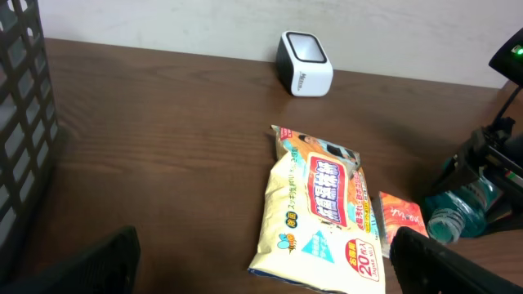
tool tip to the bottle, distance please
Answer in inches. Digits only.
=> 12.5
